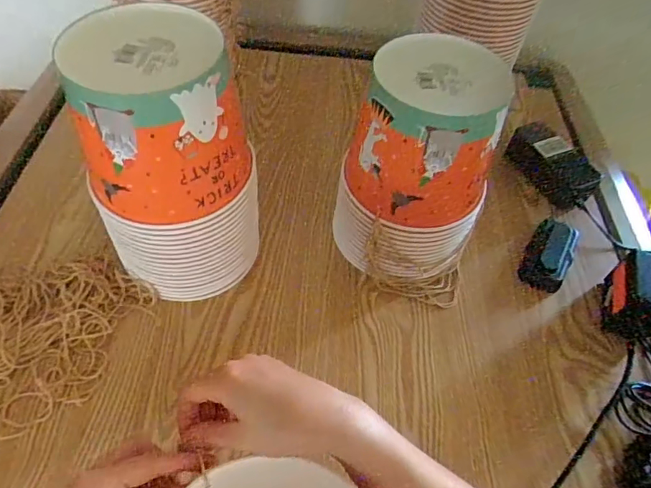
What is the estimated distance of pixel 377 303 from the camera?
0.555 metres

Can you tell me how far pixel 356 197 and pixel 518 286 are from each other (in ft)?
0.800

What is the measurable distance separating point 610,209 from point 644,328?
20.9 centimetres

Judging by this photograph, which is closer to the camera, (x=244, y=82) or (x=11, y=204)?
(x=11, y=204)

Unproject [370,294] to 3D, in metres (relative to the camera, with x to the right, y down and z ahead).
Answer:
(0.054, 0.060, 0.562)

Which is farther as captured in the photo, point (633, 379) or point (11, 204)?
point (11, 204)

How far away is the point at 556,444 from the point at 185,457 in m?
0.356

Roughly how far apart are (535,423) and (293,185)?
16.11 inches

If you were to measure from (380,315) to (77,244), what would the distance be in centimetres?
37.3

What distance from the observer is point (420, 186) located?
1.487 ft

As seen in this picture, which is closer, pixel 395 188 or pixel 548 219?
pixel 395 188

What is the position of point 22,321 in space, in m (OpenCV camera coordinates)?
(-0.310, 0.080, 0.481)

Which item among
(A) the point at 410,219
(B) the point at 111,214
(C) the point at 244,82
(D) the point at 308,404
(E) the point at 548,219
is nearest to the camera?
(D) the point at 308,404

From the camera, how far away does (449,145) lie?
42.0 cm

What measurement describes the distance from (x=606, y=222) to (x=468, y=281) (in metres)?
0.244

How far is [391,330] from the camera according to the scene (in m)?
0.536

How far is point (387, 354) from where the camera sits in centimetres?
51.9

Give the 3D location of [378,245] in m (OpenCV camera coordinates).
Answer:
(0.057, 0.002, 0.510)

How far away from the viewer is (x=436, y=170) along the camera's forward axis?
1.444 ft

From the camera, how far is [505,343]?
1.764 ft

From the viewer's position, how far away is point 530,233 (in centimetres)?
62.9

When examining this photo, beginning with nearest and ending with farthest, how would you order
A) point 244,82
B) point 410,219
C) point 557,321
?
point 410,219 < point 557,321 < point 244,82

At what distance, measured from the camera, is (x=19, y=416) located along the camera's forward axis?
17.48 inches
